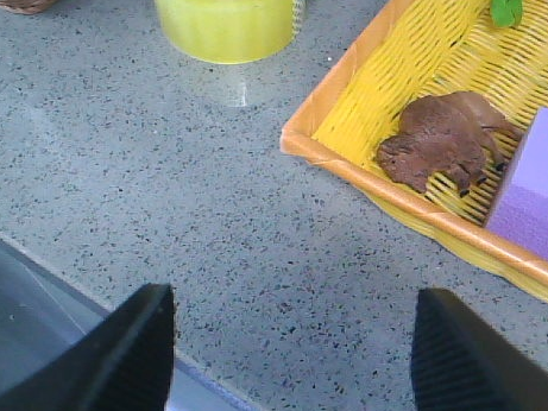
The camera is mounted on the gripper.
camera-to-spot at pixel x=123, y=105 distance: 39 cm
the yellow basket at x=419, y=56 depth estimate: 36 cm
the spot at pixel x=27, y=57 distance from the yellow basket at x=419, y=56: 27 cm
